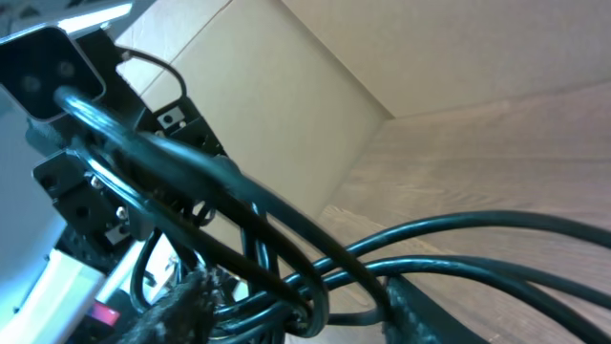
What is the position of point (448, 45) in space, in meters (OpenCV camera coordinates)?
(0.315, -0.271, 0.669)

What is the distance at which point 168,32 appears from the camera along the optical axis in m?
0.914

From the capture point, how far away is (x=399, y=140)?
0.951 metres

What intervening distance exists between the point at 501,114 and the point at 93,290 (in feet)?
2.525

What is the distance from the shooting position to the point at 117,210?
188mm

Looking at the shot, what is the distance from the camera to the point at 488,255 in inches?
18.95

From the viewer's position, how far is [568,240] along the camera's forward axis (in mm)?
407

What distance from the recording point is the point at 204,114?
951 millimetres

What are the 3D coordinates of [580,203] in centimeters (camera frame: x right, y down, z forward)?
(38.4, 4.5, 42.5)

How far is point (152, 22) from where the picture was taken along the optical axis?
0.900 metres

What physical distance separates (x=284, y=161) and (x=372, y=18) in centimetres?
49.8

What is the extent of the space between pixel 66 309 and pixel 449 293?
1.688 feet

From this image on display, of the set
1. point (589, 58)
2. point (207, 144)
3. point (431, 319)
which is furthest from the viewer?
point (589, 58)

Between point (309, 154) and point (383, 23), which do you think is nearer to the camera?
point (383, 23)

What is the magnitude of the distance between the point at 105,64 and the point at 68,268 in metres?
0.223

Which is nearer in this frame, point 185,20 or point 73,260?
point 73,260

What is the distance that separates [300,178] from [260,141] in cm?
18.1

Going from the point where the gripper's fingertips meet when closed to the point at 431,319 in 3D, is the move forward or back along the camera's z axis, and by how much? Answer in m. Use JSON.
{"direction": "back", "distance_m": 0.031}

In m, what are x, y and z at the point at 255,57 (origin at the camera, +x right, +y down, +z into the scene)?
(-0.153, -0.360, 0.994)

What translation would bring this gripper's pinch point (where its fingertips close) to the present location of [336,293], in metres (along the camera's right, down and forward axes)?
(0.078, 0.253, 0.627)

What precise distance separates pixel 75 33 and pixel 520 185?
60.9 cm

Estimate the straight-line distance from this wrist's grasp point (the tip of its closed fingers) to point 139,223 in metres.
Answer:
0.110

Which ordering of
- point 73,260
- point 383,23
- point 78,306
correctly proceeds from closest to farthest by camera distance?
point 73,260, point 78,306, point 383,23

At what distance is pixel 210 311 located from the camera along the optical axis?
0.086 meters

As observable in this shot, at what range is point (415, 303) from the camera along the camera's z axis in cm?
7.2

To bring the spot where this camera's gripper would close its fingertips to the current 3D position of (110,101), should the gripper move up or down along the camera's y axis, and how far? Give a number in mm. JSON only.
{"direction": "up", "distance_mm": 76}
